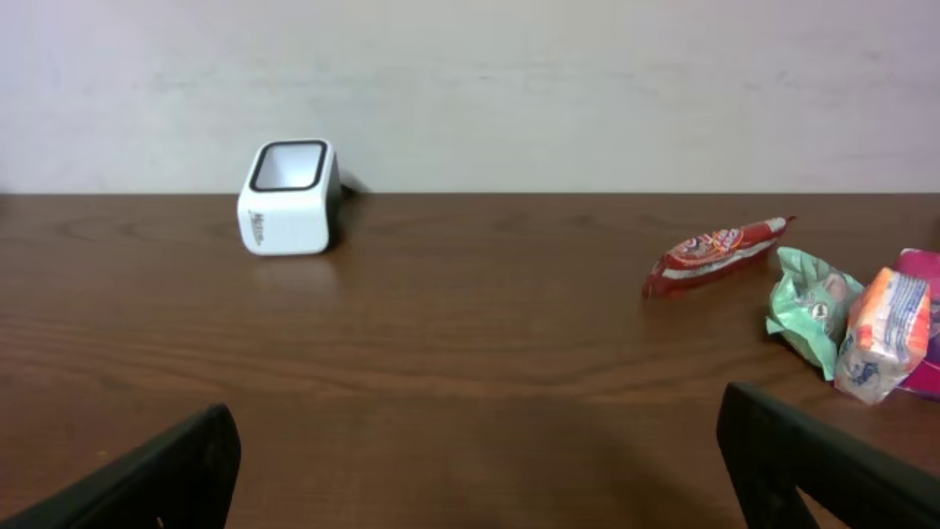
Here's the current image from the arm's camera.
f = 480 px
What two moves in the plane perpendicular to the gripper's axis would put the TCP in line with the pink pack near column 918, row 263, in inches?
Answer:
13.3 in to the right, then 3.0 in down
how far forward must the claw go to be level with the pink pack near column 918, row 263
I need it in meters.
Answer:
Around 0.253 m
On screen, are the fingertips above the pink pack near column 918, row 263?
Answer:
No
